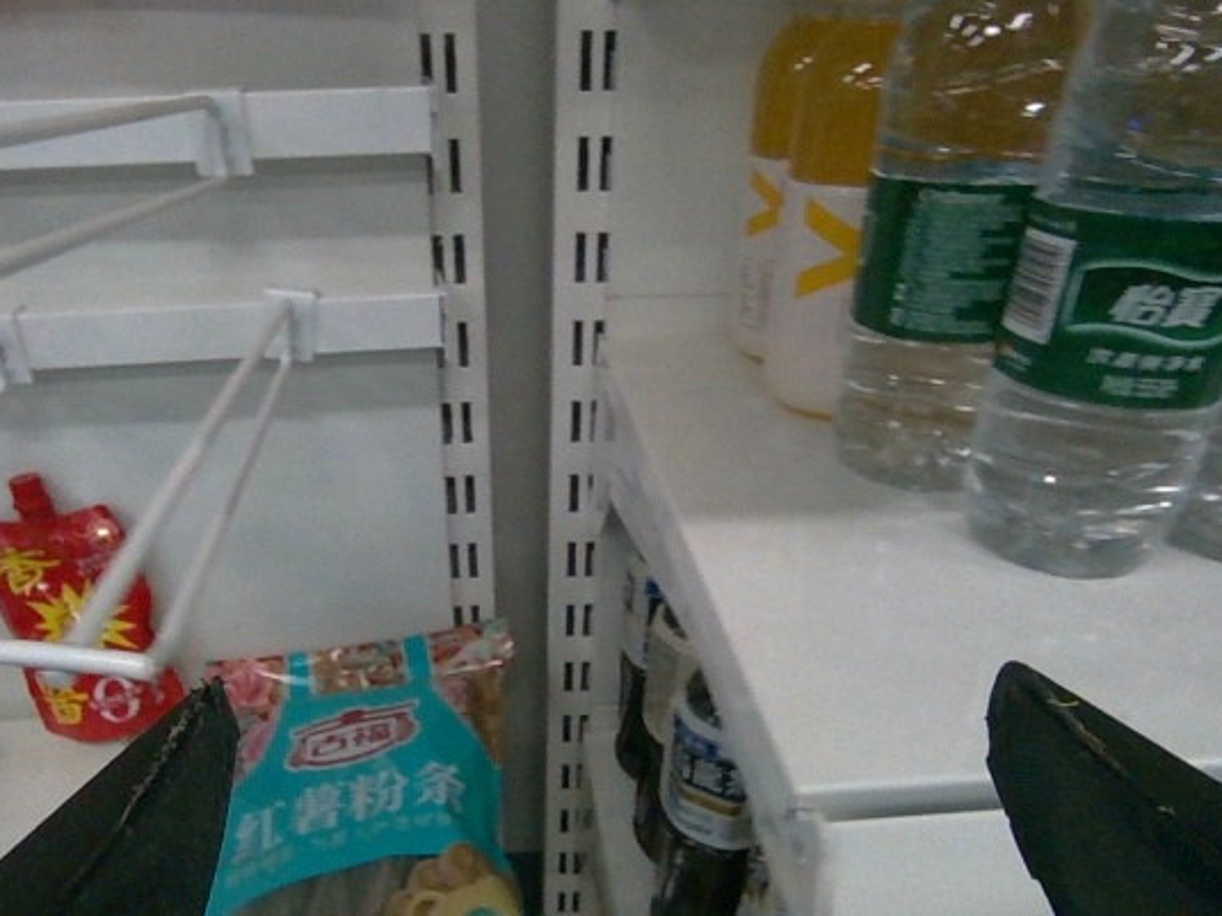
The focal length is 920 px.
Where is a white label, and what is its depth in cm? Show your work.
Position in the image: (814, 277)
Opposite edges: (796, 409), (826, 187)
Size in the image = √((826 − 796)² + (409 − 187)²) = 224 px
Real size ≈ 9.7 cm
Distance from the camera = focal length × real size / size in the image = 920 × 9.7 / 224 = 39.8 cm
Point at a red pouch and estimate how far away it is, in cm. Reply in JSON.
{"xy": [37, 563], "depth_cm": 53.7}
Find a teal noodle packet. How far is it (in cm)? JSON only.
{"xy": [368, 791], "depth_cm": 47.9}
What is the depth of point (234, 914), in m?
0.438
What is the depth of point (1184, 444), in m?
0.284
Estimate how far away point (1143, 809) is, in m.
0.079
